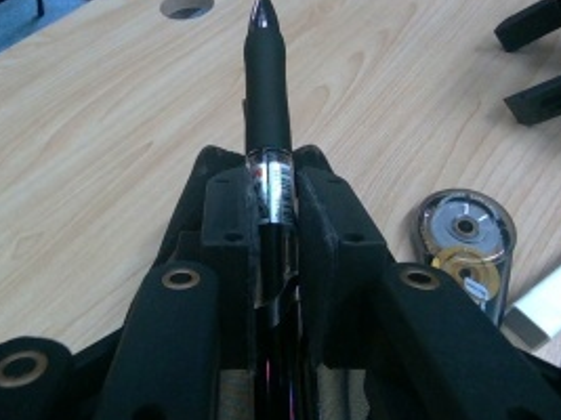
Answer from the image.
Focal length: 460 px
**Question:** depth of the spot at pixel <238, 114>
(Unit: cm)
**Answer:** approx. 31.7 centimetres

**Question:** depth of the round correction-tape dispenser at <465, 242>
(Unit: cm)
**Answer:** approx. 24.2 centimetres

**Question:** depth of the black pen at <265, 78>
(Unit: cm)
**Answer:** approx. 13.4 centimetres

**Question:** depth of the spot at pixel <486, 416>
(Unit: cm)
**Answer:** approx. 5.2 centimetres

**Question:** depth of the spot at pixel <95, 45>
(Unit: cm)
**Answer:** approx. 37.0 centimetres

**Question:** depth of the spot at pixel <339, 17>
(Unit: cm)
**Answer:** approx. 38.4 centimetres

